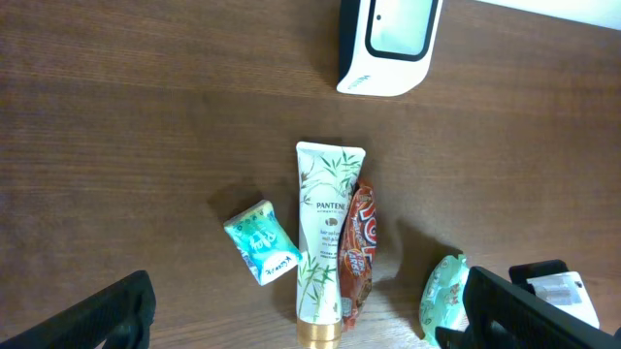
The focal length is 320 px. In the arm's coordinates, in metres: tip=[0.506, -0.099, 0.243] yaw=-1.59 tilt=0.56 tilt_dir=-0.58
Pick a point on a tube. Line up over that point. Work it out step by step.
Tube: pixel (328, 163)
Going straight down, the gripper lands at: (234, 208)
Offset right in the image ≈ 0.095 m
Offset up in the image ≈ 0.049 m
Image right, in the arm's axes = (cos(yaw), sin(yaw)) = (cos(-1.59), sin(-1.59)) = (-0.019, -1.000)
Image up, in the arm's axes = (-sin(yaw), cos(yaw)) = (1.000, -0.019)
Move = offset right × image right + offset up × image up = 0.095 × (-0.019, -1.000) + 0.049 × (1.000, -0.019) = (0.047, -0.096) m
New position = tip + move = (0.506, -0.099) + (0.047, -0.096) = (0.553, -0.195) m
Distance to move = √(0.047² + (-0.096)²) = 0.107 m
Already lined up (within 0.02 m)? 0.107 ≥ 0.02, so no
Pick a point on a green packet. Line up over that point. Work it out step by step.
Green packet: pixel (268, 250)
Going straight down, the gripper lands at: (234, 208)
Offset right in the image ≈ 0.030 m
Offset up in the image ≈ -0.038 m
Image right, in the arm's axes = (cos(yaw), sin(yaw)) = (cos(-1.59), sin(-1.59)) = (-0.019, -1.000)
Image up, in the arm's axes = (-sin(yaw), cos(yaw)) = (1.000, -0.019)
Move = offset right × image right + offset up × image up = 0.030 × (-0.019, -1.000) + (-0.038) × (1.000, -0.019) = (-0.039, -0.029) m
New position = tip + move = (0.506, -0.099) + (-0.039, -0.029) = (0.467, -0.128) m
Distance to move = √((-0.039)² + (-0.029)²) = 0.049 m
Already lined up (within 0.02 m)? 0.049 ≥ 0.02, so no
